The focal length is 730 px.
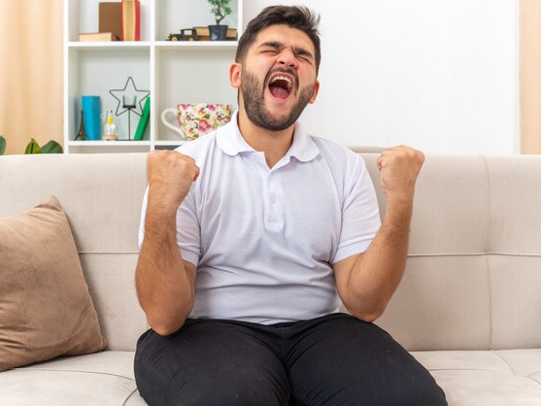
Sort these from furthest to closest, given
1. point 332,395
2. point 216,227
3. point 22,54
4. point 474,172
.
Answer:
point 22,54, point 474,172, point 216,227, point 332,395

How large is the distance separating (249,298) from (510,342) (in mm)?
732

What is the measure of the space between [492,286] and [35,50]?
102 inches

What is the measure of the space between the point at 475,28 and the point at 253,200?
2.39 m

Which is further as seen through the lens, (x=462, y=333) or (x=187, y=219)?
(x=462, y=333)

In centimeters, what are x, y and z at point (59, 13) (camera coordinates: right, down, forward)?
(-103, -93, 355)

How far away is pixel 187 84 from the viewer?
3581 mm

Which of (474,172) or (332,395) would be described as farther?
(474,172)

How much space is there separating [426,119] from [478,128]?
10.1 inches

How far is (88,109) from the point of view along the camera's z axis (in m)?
3.47

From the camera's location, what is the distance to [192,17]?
11.7ft

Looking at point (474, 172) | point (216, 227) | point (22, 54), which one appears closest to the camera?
point (216, 227)

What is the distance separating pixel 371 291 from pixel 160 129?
2199mm

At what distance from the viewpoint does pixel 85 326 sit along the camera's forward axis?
168cm

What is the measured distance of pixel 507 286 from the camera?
6.13ft

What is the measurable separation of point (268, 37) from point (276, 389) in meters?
0.83

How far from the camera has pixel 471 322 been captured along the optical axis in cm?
185

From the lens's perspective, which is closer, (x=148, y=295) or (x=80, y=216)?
(x=148, y=295)

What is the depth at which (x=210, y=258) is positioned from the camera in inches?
62.3

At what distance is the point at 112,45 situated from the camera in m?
3.39

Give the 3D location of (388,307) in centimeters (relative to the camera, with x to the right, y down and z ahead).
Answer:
(30, 26, 183)

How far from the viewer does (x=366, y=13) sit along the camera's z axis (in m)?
3.57

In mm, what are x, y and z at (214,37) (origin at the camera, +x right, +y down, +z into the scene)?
(-262, -770, 3386)
